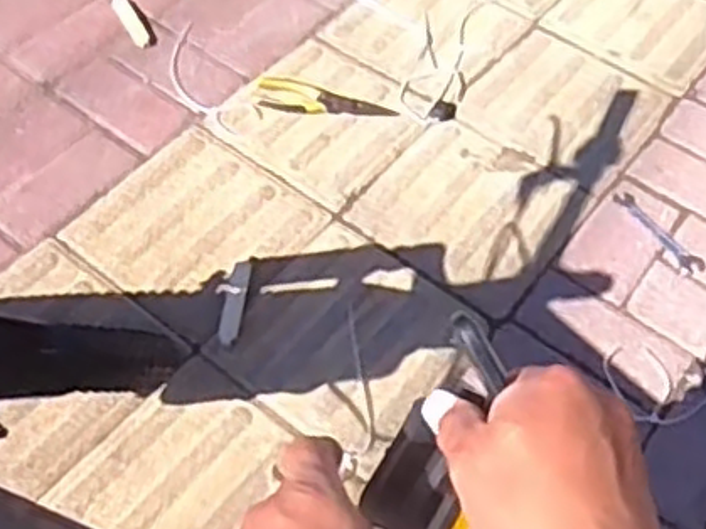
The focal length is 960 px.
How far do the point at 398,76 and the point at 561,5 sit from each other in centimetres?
31.4

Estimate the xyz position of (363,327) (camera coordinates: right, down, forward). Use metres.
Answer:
(0.012, 0.070, 1.114)

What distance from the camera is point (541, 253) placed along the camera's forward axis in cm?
119.0

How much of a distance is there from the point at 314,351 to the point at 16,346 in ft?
1.576

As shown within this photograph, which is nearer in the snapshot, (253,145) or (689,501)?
(689,501)

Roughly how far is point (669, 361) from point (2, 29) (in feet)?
3.286

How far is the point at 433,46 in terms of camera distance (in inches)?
54.54

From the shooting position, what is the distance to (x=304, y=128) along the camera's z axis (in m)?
1.277

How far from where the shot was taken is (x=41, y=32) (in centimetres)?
135.7

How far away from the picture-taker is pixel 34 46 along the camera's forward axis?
134.5 centimetres

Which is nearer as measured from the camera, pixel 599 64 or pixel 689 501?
pixel 689 501

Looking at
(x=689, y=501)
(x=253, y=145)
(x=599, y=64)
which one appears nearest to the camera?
(x=689, y=501)

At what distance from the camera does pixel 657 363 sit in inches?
43.75

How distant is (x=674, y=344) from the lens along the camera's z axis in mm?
1132

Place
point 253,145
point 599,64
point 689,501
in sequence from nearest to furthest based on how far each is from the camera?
point 689,501, point 253,145, point 599,64

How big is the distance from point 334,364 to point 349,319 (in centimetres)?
6.0

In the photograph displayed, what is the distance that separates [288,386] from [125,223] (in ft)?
0.983

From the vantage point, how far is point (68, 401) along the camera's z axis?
3.391 ft

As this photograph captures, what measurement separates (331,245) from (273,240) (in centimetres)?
7.0

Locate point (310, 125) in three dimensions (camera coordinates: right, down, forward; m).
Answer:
(-0.057, -0.189, 1.282)

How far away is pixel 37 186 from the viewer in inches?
47.82

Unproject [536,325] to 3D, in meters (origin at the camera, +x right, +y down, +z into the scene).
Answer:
(0.215, 0.069, 1.137)
